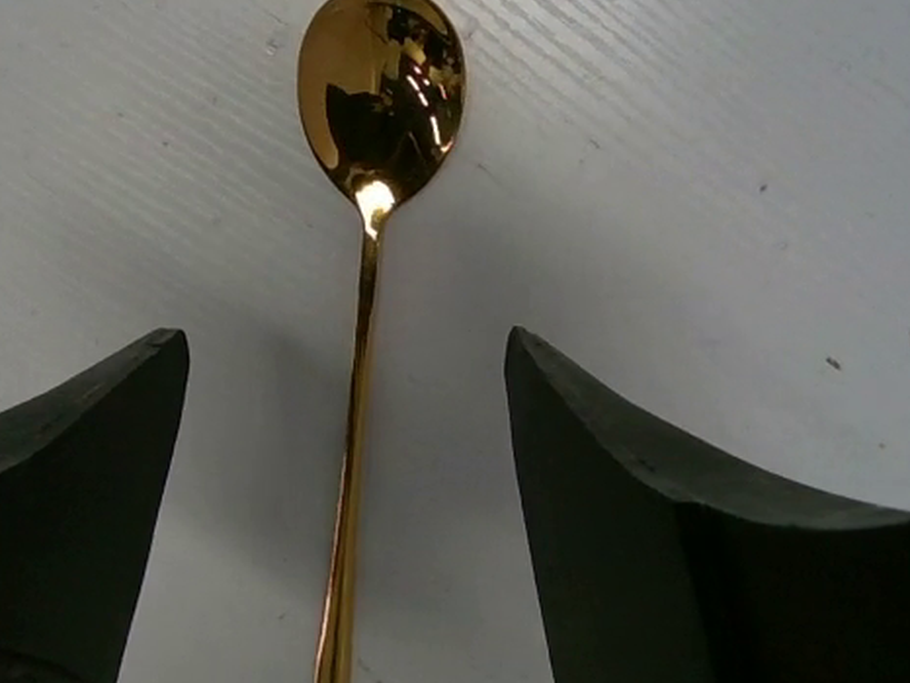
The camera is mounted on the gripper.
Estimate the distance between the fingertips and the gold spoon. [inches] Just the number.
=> 2.7
